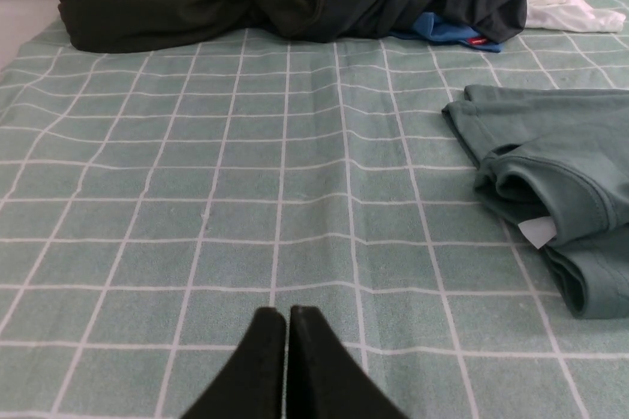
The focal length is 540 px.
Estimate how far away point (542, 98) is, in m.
0.439
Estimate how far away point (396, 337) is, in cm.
27.3
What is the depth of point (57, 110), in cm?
47.3
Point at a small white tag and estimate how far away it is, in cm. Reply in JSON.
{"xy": [538, 229], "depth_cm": 29.4}
